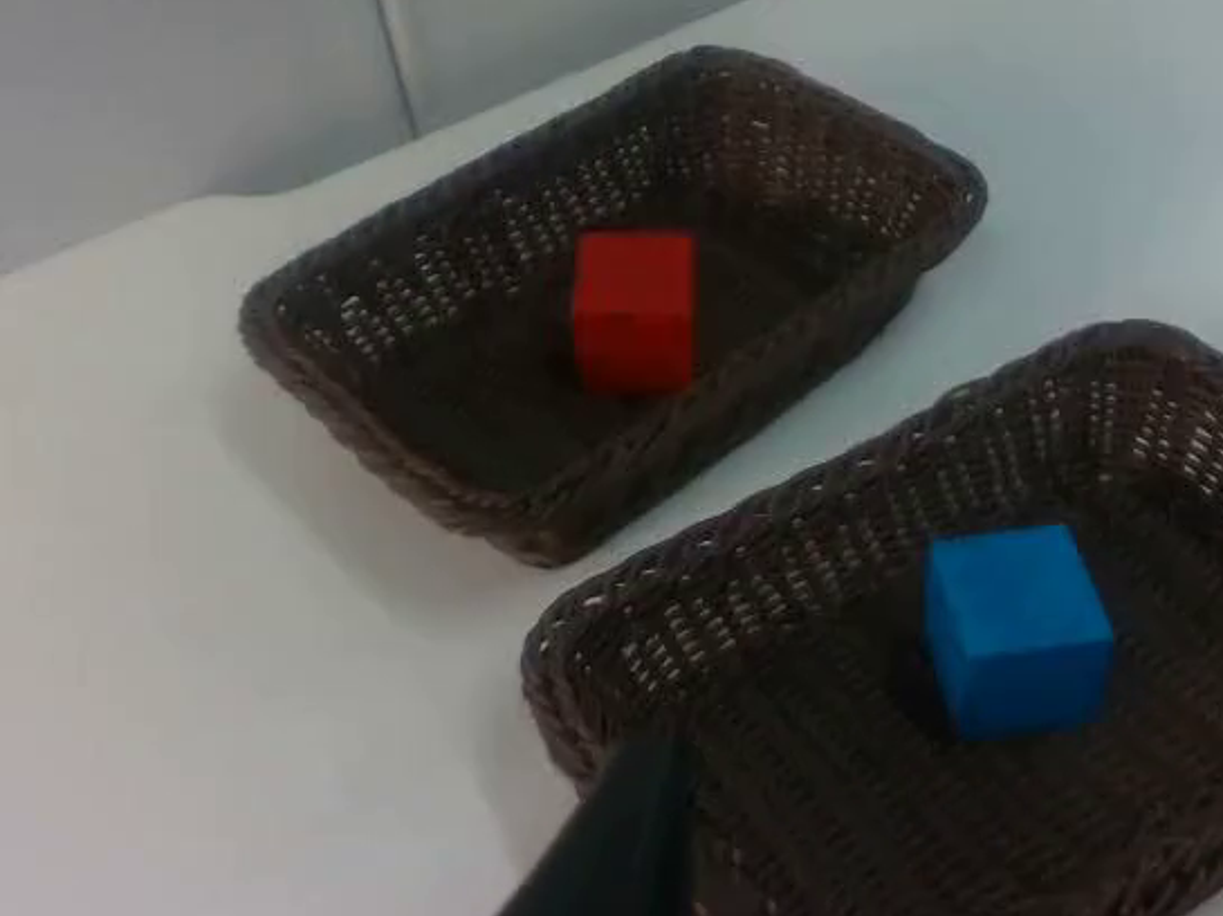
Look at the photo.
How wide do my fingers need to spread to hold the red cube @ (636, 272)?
Approx. 4.9 centimetres

